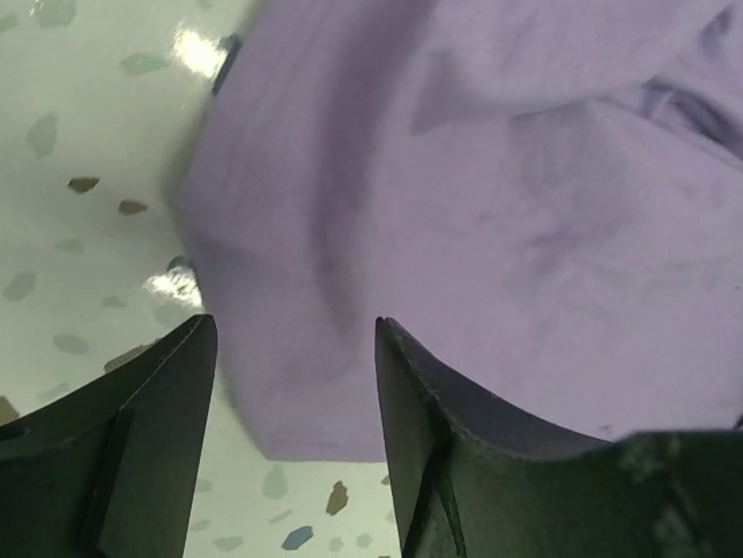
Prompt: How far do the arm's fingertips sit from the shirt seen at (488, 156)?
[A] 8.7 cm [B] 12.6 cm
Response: B

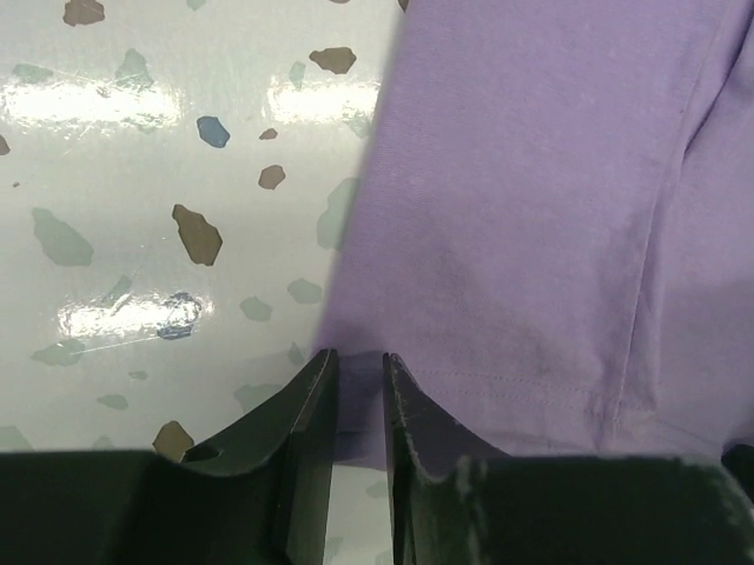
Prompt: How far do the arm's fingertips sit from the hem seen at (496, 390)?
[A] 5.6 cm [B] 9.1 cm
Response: A

